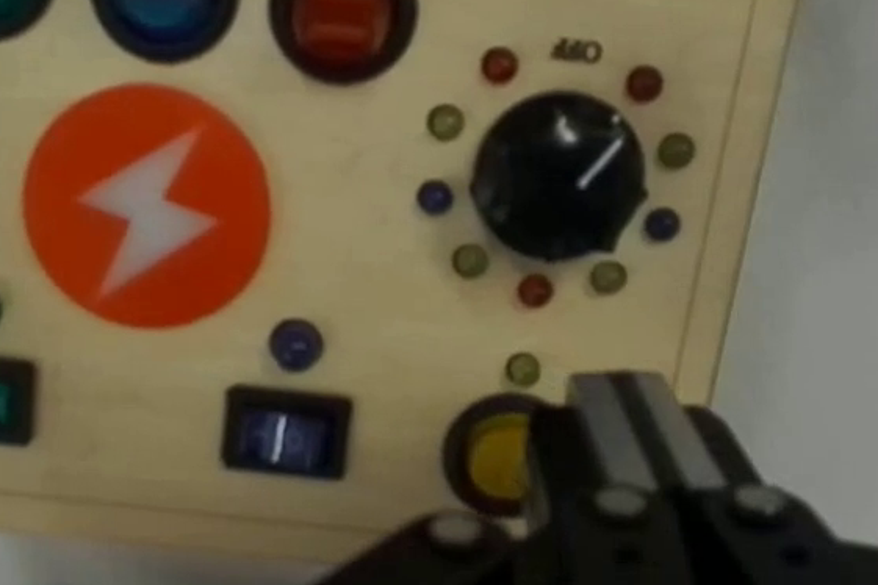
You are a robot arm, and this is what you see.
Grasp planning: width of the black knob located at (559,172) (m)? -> 0.025 m
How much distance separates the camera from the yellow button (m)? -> Roughly 0.188 m from the viewpoint.
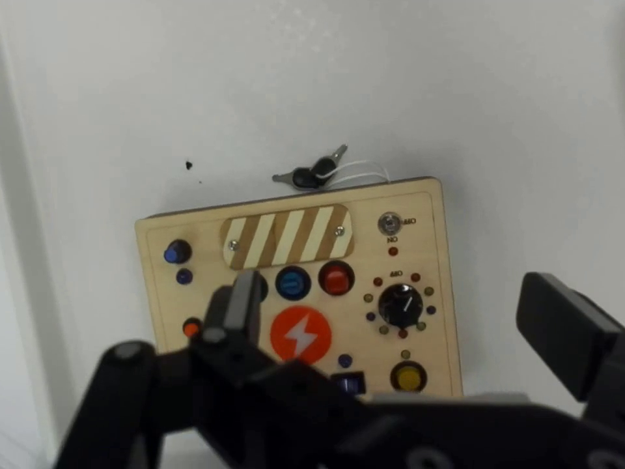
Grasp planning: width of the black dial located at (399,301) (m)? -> 0.025 m
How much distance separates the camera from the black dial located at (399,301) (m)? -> Roughly 0.280 m from the viewpoint.
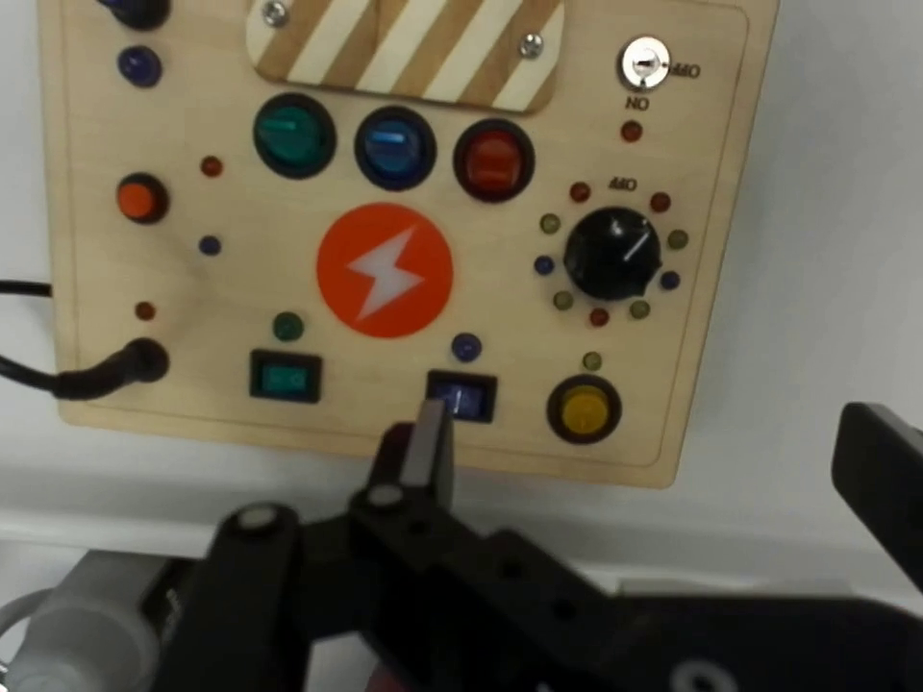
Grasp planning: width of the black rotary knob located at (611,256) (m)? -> 0.025 m
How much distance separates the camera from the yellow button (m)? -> Roughly 0.208 m from the viewpoint.
